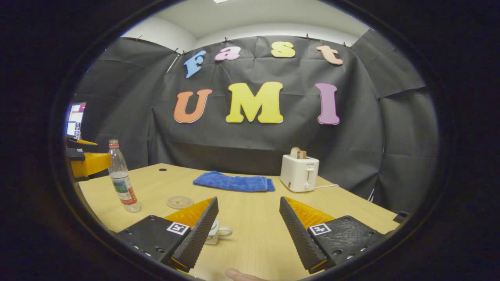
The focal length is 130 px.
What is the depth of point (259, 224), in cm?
29.1
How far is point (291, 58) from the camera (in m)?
0.670
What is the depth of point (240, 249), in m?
0.189
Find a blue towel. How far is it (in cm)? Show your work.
Pixel: (211, 180)
Endpoints: (197, 177), (274, 186)
Apparent size = sqrt((274 - 197)^2 + (186 - 177)^2) = 78 px
Physical size: about 37.0 cm
Distance from the camera = focal length * physical size / apparent size = 130 * 37.0 / 78 = 61.7 cm
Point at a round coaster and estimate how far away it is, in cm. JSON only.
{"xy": [177, 202], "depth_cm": 35.2}
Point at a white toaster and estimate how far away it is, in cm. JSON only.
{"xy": [299, 169], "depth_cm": 49.3}
